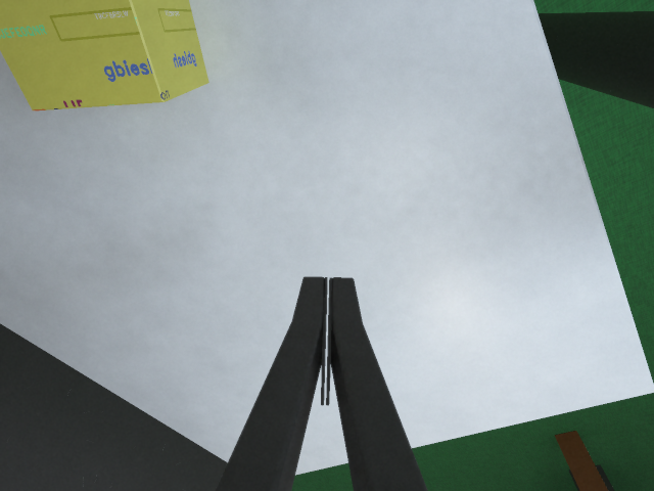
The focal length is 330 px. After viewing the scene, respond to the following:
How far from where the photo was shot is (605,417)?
179.9 centimetres

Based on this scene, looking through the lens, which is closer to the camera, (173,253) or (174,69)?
(174,69)

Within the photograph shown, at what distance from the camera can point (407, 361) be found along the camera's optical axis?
375 mm

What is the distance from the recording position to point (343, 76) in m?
0.219

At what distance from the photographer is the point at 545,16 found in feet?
1.876

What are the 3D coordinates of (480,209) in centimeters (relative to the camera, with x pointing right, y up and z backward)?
(12.1, 2.9, -26.4)

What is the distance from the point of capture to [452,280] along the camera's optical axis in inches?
12.05

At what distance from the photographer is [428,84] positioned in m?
0.218

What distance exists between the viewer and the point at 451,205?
0.866 ft

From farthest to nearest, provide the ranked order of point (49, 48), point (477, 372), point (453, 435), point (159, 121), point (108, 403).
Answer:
point (108, 403)
point (453, 435)
point (477, 372)
point (159, 121)
point (49, 48)

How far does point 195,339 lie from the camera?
383mm

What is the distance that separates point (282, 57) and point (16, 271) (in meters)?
0.352

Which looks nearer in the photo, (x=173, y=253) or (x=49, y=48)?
(x=49, y=48)

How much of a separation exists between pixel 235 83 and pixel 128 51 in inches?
2.94

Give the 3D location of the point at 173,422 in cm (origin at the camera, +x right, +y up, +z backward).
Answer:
(-22.9, -26.4, -49.8)

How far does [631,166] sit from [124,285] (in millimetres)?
1394

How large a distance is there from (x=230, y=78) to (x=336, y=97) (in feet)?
0.239
